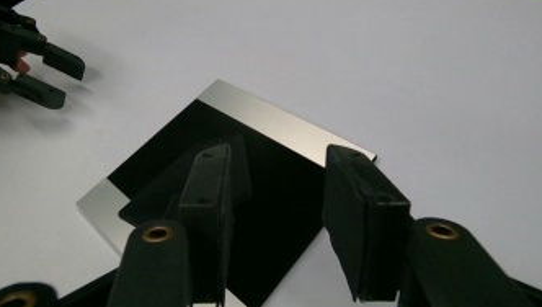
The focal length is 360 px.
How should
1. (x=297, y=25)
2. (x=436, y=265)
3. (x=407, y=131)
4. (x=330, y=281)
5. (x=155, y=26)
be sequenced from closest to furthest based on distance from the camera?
(x=436, y=265), (x=330, y=281), (x=407, y=131), (x=297, y=25), (x=155, y=26)

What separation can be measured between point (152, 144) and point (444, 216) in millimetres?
215

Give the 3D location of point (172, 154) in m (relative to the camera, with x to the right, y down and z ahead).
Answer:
(-0.078, 0.001, 0.274)

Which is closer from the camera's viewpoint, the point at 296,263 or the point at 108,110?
the point at 296,263

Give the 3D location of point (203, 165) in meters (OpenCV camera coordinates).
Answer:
(-0.018, 0.003, 0.091)

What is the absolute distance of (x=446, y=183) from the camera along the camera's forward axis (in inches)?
9.14

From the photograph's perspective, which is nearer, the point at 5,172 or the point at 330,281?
the point at 330,281

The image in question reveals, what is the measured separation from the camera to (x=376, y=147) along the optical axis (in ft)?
0.84

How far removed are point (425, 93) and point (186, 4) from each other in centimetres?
28.8

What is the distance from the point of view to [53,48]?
0.33 metres

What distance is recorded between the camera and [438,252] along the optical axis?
6.6 cm

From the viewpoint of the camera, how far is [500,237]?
0.21 metres

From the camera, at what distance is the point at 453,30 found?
0.32 m

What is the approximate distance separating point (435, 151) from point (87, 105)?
11.89 inches

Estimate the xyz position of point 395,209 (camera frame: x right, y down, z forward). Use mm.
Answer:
(25, 11, 73)

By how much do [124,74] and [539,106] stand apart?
0.35 meters

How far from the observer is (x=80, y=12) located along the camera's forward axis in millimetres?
438

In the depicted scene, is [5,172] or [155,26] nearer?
[5,172]

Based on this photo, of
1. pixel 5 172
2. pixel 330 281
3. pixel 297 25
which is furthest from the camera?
pixel 297 25

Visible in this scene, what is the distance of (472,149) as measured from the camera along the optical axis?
0.803 ft

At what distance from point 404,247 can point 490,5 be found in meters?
0.34

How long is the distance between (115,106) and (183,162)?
0.12 meters

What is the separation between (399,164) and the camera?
245mm
